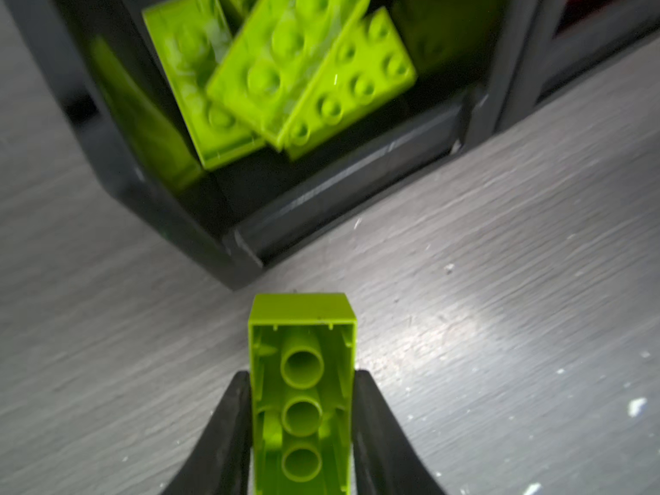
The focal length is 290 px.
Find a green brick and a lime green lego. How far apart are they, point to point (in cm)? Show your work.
Green brick: pixel (304, 10), depth ≈ 10.4 cm
Lime green lego: pixel (313, 319), depth ≈ 8.4 cm
Offset in the image plane ≈ 9.8 cm
Depth offset = 10.4 − 8.4 = 2.0 cm
Total distance = √(offset in the image plane² + depth offset²) = √(9.8² + 2.0²) = 10.0 cm
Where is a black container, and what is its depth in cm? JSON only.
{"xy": [250, 228], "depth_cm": 9.8}
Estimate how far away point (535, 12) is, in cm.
7.9
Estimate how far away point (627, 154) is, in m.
0.154
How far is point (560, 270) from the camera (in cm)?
15.4
